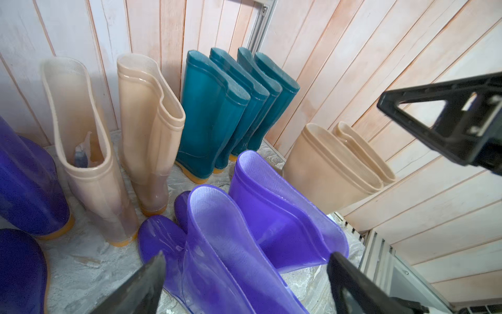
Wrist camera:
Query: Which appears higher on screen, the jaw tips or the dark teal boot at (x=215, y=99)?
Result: the dark teal boot at (x=215, y=99)
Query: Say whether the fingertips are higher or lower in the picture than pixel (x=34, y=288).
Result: higher
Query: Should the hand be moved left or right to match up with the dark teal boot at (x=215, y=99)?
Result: left
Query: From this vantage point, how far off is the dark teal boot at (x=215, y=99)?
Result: approximately 34.7 centimeters
